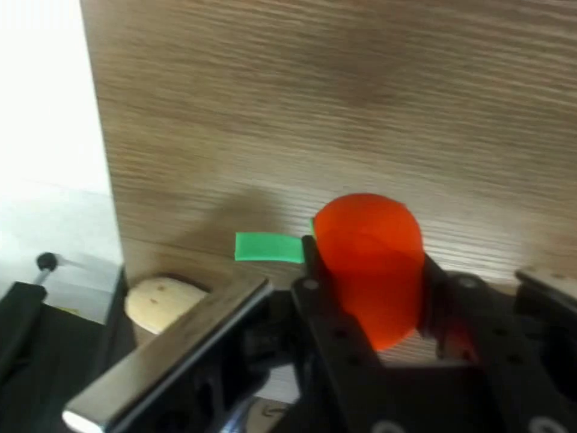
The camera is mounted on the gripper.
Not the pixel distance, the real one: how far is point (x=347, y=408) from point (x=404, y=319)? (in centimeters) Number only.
6.9
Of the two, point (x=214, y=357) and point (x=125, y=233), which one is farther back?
point (x=125, y=233)
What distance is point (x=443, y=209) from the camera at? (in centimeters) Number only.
22.3
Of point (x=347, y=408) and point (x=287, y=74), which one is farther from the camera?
point (x=287, y=74)
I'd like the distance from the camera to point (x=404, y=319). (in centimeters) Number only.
13.7
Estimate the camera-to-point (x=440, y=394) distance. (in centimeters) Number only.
8.5
